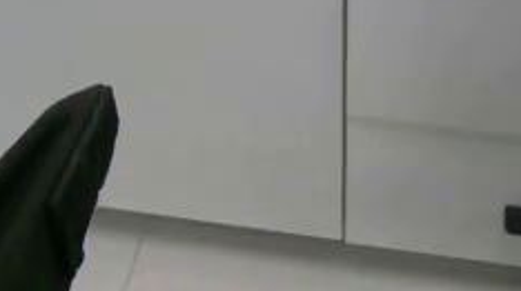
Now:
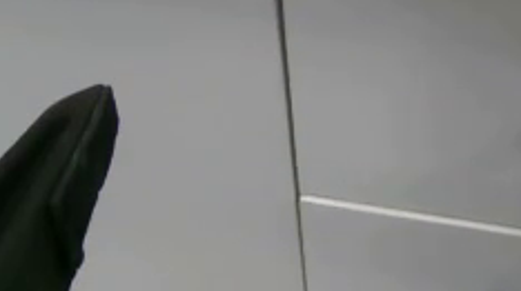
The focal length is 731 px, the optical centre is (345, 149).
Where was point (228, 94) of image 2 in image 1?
out of view
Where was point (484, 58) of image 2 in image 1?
out of view
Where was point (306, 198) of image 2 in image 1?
out of view
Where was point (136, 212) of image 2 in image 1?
out of view
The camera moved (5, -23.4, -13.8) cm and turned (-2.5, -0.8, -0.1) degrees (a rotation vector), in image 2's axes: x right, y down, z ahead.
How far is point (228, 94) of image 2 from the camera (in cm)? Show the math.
Match in image 1: out of view, so can't triangulate
Estimated depth ≈ 48.2 cm
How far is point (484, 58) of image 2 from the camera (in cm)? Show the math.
Match in image 1: out of view, so can't triangulate
Estimated depth ≈ 40.9 cm
